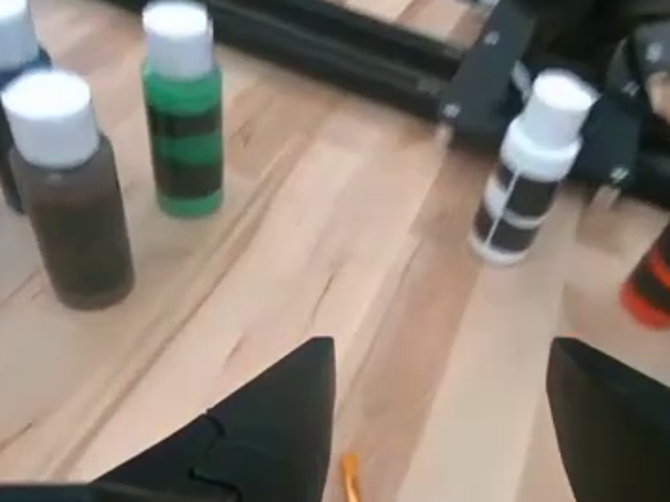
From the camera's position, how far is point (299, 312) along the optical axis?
287 millimetres

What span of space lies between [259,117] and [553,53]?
0.587 ft

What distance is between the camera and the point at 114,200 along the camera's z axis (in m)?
0.246

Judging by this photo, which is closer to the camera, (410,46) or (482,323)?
(482,323)

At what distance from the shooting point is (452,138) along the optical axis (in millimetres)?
388

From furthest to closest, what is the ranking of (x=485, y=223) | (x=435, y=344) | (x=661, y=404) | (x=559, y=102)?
(x=485, y=223) → (x=435, y=344) → (x=559, y=102) → (x=661, y=404)

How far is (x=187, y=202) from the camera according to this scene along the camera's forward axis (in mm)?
311

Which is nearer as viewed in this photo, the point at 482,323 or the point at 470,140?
the point at 482,323

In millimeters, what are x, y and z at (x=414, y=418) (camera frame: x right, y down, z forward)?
(34, 70, 255)

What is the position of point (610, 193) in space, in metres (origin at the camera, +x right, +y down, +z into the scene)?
(0.166, -0.035, 0.353)

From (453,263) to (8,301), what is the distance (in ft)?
0.677

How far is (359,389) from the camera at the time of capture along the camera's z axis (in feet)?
0.860

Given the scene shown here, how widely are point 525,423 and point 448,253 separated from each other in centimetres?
10.0

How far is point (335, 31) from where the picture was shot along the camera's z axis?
1.449 ft

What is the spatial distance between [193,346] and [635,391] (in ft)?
0.710

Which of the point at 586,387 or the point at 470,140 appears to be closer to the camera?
the point at 586,387

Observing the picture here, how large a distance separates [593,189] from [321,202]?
0.170 m

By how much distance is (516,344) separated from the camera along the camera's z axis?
287 mm

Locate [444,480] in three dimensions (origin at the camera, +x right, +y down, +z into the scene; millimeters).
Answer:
(44, 91, 239)

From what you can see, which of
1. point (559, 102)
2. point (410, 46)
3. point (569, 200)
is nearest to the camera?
point (559, 102)

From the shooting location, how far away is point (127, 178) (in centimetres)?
33.5

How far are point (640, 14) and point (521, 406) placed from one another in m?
0.211

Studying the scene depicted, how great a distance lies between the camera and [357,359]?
0.272 metres
